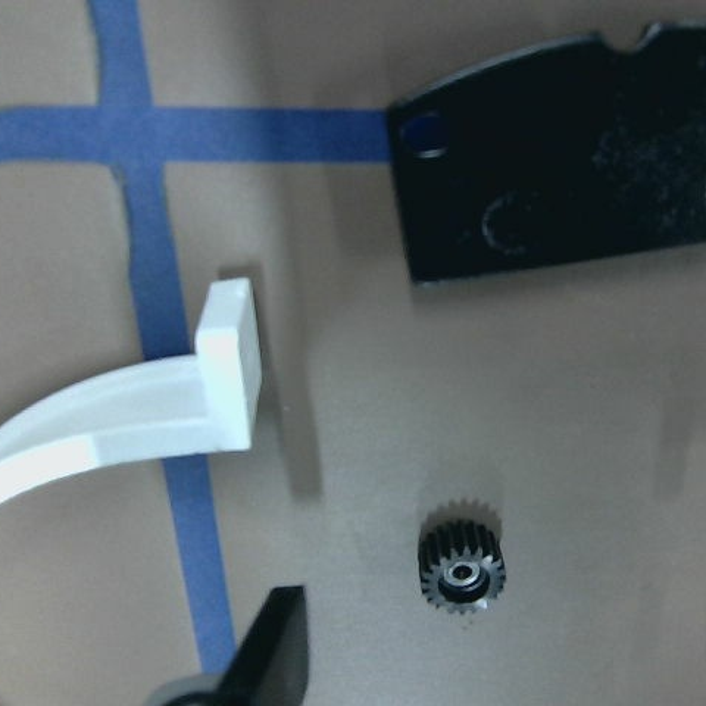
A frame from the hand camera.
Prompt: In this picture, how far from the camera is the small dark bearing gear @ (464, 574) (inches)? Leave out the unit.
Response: 6.7

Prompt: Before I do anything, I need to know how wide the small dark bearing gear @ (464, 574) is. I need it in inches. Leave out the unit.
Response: 0.8

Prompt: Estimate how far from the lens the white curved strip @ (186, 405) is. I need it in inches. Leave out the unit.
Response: 5.1

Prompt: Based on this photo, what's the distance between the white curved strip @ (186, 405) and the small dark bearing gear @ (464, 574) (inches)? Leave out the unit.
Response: 3.2

